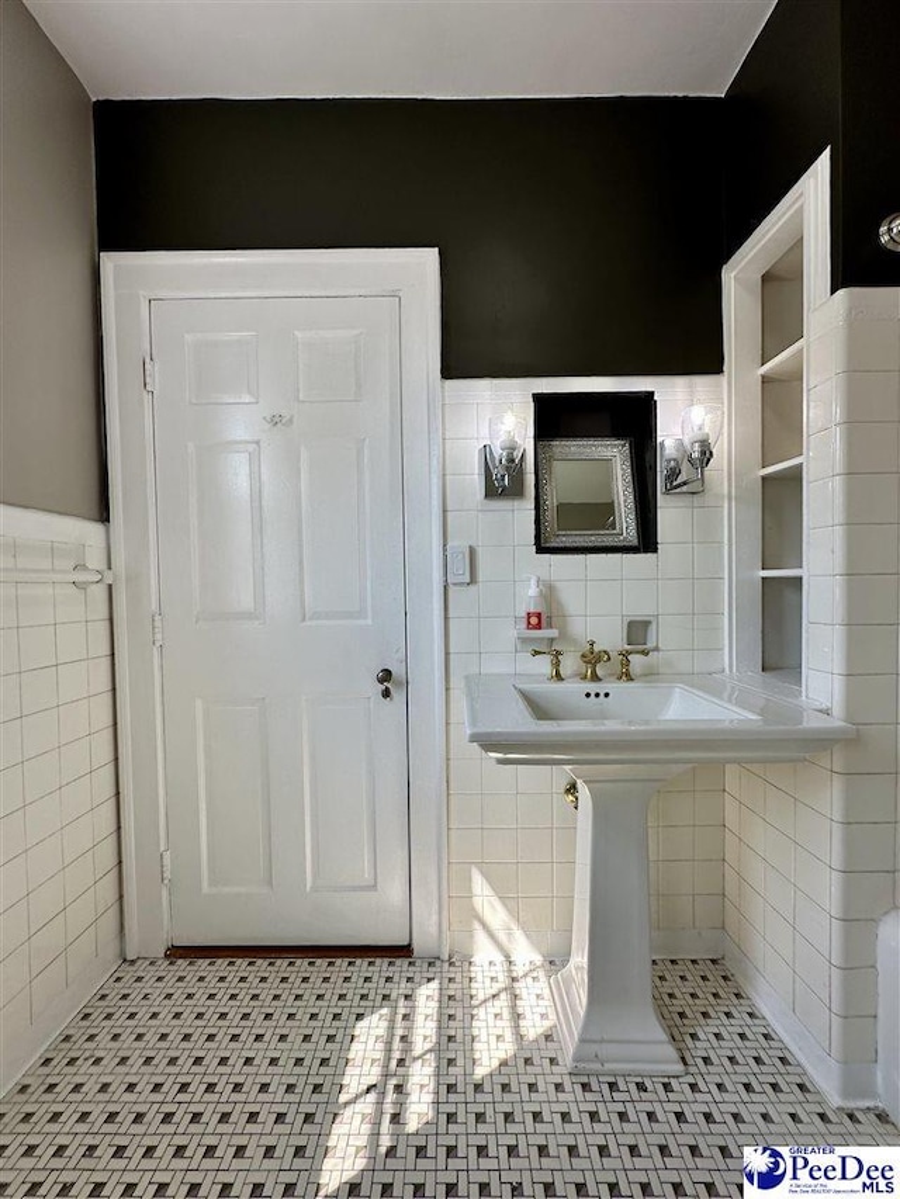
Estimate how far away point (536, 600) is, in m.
2.113
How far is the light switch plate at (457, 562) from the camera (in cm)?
215.0
